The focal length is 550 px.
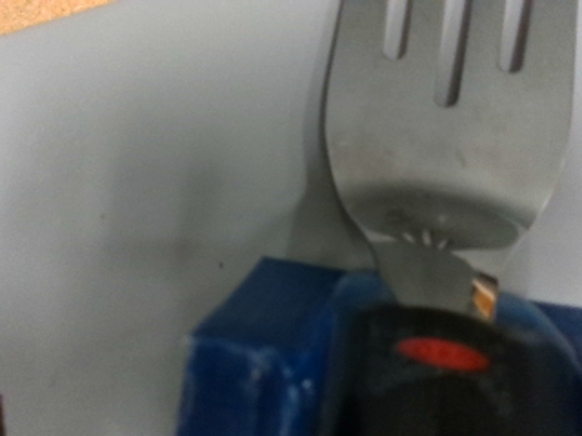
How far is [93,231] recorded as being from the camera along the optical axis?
0.342 feet

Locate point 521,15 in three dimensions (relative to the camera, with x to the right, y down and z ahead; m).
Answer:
(0.041, -0.038, 0.105)

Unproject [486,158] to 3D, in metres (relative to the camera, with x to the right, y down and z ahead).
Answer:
(0.032, -0.010, 0.096)

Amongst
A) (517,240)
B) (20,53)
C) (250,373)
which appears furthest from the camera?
(20,53)

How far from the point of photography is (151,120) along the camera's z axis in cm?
10.8

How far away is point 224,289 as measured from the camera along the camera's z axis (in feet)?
0.329

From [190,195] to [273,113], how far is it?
0.87 inches

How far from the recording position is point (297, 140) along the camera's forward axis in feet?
0.343

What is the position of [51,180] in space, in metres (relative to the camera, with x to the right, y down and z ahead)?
(-0.047, -0.007, 0.107)

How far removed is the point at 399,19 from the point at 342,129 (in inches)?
0.99

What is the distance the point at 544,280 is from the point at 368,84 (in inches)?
1.81

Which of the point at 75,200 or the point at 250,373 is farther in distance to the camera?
the point at 75,200

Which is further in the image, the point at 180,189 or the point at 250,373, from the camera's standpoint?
the point at 180,189

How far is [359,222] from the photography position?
0.309 feet

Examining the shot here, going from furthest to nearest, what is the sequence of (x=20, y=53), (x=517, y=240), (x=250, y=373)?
(x=20, y=53) → (x=517, y=240) → (x=250, y=373)

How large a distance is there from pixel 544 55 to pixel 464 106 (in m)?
0.018

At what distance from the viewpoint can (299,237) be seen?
0.101m

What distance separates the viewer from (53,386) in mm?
100

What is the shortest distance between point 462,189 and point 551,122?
0.067ft

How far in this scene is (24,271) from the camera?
10.4cm

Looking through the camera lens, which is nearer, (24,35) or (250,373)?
(250,373)

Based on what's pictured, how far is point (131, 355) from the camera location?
99mm
